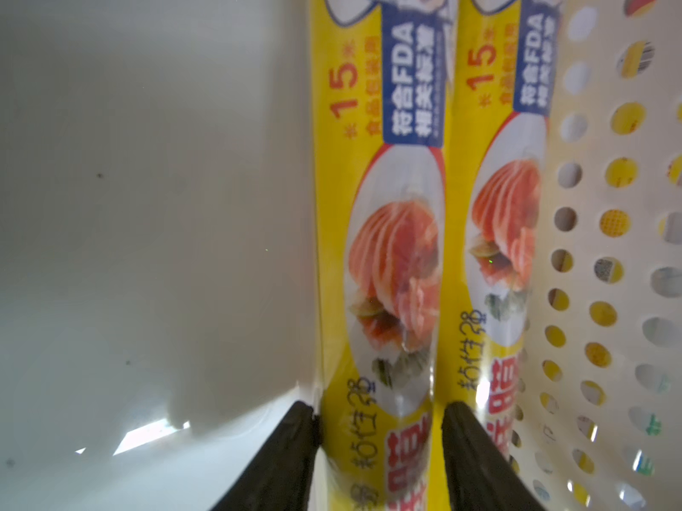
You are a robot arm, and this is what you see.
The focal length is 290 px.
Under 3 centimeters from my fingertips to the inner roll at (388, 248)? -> No.
